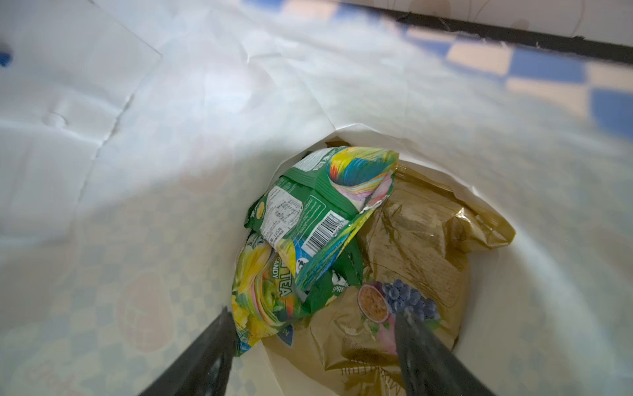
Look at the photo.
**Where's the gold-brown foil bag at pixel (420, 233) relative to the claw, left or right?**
right

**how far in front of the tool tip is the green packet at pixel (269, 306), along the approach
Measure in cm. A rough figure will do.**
7 centimeters

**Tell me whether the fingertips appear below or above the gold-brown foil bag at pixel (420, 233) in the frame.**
below

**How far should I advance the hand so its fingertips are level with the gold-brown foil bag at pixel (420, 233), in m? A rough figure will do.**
0.10 meters

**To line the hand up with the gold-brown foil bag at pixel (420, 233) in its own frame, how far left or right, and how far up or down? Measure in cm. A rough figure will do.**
right by 10 centimeters; down by 3 centimeters

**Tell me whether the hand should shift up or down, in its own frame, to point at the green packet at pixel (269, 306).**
down

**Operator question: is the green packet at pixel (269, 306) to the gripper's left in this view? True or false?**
true

